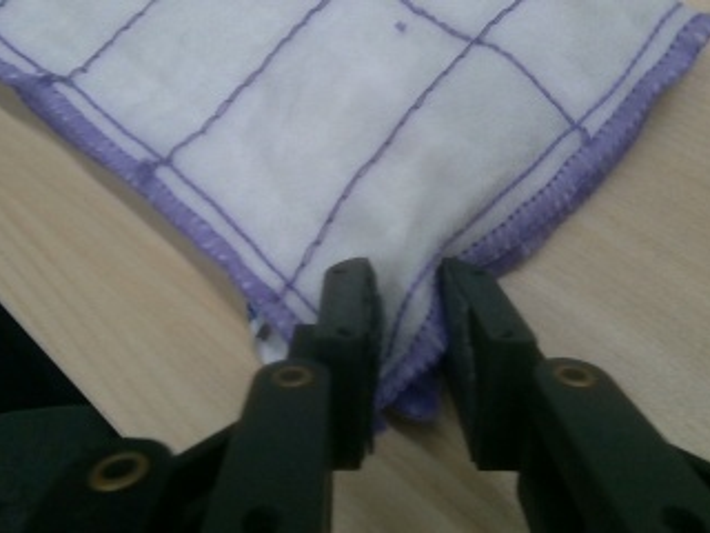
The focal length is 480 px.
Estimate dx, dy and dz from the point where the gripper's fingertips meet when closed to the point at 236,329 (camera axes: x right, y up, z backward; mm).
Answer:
(-38, -7, -3)

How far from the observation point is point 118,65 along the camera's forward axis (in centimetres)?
14.9

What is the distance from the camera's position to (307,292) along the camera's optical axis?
0.102m

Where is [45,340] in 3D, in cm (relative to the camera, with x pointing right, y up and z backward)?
(-8.0, -1.9, -12.4)

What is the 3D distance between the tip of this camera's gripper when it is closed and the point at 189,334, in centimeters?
5.2

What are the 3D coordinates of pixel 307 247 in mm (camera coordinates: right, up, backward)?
(-10, 4, -106)

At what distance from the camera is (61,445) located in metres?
0.208

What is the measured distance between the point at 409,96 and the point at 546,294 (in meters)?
0.058

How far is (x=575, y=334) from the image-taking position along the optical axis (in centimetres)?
10.8

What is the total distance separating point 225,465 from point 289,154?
8.2 cm

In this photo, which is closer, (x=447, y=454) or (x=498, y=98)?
(x=447, y=454)

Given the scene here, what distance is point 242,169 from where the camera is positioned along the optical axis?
0.121 m

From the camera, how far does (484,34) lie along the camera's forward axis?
134 mm

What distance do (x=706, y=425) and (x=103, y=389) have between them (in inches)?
5.37

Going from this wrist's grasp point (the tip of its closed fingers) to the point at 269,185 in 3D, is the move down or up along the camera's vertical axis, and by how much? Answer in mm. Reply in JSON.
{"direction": "up", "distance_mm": 28}

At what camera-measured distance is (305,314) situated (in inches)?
3.94

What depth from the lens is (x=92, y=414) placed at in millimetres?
211

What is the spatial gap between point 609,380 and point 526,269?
0.049 m

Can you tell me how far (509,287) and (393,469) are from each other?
0.047m

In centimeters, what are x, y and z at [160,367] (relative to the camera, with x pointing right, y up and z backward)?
(-4.8, -2.5, -11.8)

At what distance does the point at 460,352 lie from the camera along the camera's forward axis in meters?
0.083

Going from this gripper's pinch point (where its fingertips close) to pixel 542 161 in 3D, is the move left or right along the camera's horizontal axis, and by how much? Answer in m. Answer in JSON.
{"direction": "right", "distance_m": 0.038}

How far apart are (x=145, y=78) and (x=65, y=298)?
0.067 m

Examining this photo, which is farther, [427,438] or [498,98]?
[498,98]

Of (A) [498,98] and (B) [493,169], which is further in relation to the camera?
(A) [498,98]
